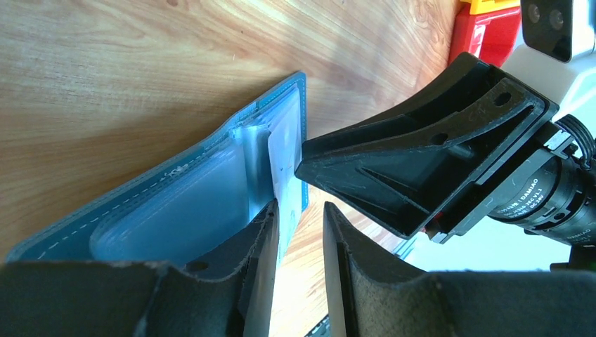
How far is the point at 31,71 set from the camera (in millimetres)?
83

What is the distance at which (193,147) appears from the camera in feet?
0.401

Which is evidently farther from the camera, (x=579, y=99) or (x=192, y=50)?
(x=579, y=99)

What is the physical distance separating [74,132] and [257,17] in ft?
0.302

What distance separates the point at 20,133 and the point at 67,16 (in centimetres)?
3.6

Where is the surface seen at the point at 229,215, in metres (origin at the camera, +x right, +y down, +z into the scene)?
(-0.032, 0.019, 0.131)

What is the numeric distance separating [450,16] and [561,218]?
356 millimetres

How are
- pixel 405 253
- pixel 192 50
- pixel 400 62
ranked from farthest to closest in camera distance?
pixel 405 253 > pixel 400 62 > pixel 192 50

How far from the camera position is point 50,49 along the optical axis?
3.34 inches

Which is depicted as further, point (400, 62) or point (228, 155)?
point (400, 62)

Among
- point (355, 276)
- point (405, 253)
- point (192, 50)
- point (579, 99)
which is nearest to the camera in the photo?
point (355, 276)

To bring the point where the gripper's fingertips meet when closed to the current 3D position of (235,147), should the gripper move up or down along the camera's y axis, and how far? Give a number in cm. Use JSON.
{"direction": "up", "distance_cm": 2.8}

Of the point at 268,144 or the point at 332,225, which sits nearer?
the point at 332,225

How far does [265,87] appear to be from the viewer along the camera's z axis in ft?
0.531

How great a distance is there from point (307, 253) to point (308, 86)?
0.147 m

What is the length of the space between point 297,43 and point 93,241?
5.46 inches

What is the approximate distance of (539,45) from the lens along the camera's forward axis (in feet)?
0.543

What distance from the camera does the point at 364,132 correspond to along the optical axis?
0.186m

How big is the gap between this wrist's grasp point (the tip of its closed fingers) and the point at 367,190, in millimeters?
51

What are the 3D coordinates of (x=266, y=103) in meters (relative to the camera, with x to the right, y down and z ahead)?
(-0.018, -0.034, 0.152)

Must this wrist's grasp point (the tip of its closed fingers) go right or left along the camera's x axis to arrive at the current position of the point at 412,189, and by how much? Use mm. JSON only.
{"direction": "right", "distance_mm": 64}

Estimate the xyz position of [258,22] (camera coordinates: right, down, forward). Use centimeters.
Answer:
(-2.1, -7.2, 14.5)

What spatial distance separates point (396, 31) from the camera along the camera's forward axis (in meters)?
0.286

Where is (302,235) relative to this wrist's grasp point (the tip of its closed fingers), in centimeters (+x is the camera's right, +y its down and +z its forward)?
(0.1, 3.5, 10.2)

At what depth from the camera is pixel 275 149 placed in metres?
0.140

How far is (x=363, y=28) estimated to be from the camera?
9.07 inches

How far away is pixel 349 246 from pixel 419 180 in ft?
0.319
